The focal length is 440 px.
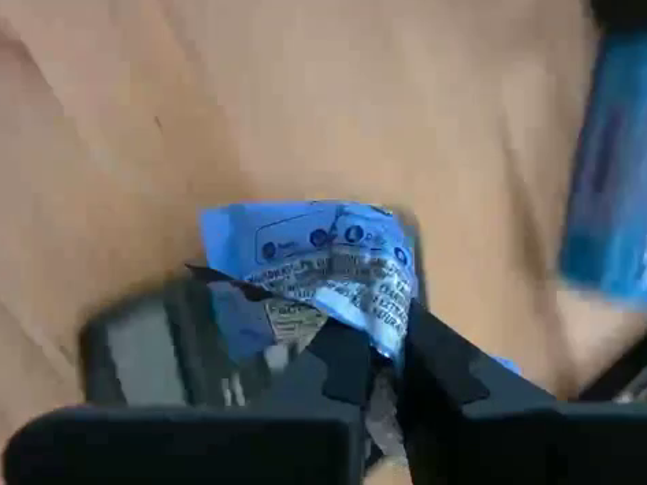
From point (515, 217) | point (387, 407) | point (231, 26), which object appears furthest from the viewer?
point (515, 217)

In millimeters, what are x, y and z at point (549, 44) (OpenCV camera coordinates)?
(119, -105, 226)

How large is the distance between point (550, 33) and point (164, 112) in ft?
0.65

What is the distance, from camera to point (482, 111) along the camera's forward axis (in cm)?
22.0

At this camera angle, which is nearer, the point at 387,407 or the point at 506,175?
the point at 387,407

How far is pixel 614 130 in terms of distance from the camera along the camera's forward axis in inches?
9.18

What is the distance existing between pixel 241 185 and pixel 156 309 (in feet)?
0.20

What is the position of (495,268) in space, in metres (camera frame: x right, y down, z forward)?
(0.096, 0.014, 0.242)

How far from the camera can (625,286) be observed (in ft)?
0.74

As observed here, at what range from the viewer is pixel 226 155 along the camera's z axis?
18.3 cm

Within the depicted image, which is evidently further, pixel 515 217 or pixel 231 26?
pixel 515 217

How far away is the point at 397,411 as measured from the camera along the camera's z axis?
0.283ft

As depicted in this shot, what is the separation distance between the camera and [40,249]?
169mm

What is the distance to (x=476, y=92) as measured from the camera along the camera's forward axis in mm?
216

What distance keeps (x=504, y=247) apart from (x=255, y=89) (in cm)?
15.6

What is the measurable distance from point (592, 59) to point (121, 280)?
0.27 m

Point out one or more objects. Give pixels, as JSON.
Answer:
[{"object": "small crumpled blue-white printed packet", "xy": [323, 271]}]

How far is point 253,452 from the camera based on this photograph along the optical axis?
0.117 feet
